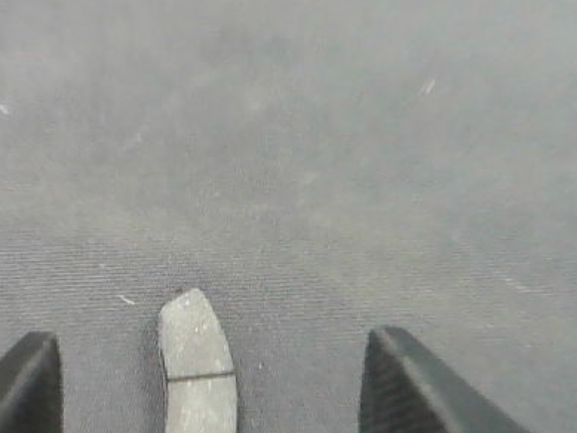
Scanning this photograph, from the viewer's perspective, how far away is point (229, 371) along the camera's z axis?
355 millimetres

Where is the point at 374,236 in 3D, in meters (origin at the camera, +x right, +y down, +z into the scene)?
(0.047, 0.011, 0.413)

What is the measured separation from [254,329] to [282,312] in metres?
0.018

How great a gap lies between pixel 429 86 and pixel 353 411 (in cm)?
23.3

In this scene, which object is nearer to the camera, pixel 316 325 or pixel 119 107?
pixel 316 325

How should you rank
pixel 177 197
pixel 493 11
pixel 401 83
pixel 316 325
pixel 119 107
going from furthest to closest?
pixel 493 11 > pixel 401 83 > pixel 119 107 > pixel 177 197 > pixel 316 325

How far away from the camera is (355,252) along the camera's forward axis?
1.330 ft

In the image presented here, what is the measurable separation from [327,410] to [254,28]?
0.273m

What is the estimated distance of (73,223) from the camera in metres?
0.393

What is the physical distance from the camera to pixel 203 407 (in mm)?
343

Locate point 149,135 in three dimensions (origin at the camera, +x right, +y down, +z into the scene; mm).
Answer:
(-85, -49, 437)

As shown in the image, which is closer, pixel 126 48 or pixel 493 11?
pixel 126 48

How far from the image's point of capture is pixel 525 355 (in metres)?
0.383

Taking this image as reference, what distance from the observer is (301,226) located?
411 millimetres

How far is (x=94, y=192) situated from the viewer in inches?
16.01

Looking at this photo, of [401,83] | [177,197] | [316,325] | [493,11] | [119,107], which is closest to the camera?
[316,325]

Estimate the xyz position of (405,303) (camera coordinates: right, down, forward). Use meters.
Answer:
(0.060, 0.045, 0.391)

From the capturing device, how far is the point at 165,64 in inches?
18.68

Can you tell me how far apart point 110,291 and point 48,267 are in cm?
3.6

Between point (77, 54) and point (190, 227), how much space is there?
158 millimetres

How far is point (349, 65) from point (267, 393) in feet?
0.785

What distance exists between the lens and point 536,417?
364 millimetres

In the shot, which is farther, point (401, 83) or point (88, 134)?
point (401, 83)
